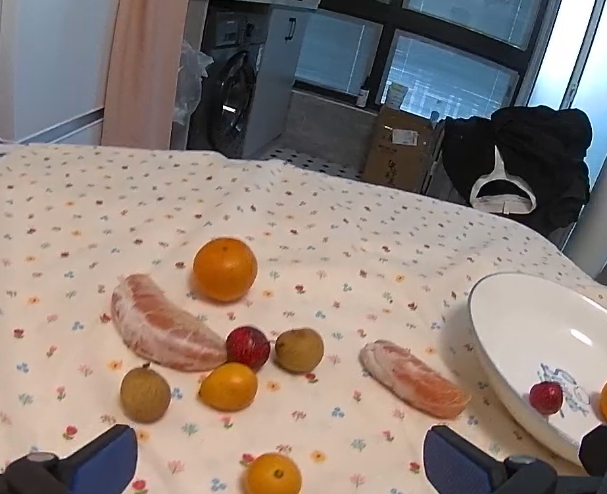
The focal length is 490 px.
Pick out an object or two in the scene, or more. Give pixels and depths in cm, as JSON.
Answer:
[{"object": "small kumquat-like orange", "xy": [228, 387], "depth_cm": 23.7}, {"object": "pink curtain", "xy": [149, 7], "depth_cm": 108.0}, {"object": "flowered cloth", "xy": [37, 244], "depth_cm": 33.0}, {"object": "red berry", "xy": [248, 346], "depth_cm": 26.4}]

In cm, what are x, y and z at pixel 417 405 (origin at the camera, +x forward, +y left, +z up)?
(27.4, -6.8, -9.2)

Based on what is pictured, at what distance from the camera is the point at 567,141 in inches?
47.56

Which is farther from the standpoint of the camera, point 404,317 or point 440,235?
point 440,235

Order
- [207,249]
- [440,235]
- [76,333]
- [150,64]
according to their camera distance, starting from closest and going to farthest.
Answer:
[76,333] < [207,249] < [440,235] < [150,64]

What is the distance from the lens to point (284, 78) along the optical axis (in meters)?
2.56

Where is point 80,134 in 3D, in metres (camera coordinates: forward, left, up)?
(1.083, 0.532, 0.286)

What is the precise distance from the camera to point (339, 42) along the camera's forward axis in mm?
2752

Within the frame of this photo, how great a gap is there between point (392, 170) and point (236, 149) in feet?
2.82

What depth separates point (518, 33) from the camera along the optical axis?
7.948 feet

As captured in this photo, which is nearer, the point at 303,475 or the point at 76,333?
the point at 303,475

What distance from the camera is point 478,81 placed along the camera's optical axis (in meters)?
2.65

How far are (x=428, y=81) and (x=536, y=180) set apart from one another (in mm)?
1748

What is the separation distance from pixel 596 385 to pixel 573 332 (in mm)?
55

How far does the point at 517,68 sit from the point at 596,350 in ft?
8.51

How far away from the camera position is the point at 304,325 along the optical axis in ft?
1.06

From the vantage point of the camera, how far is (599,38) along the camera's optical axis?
156.3 centimetres

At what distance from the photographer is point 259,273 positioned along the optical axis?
0.36 meters
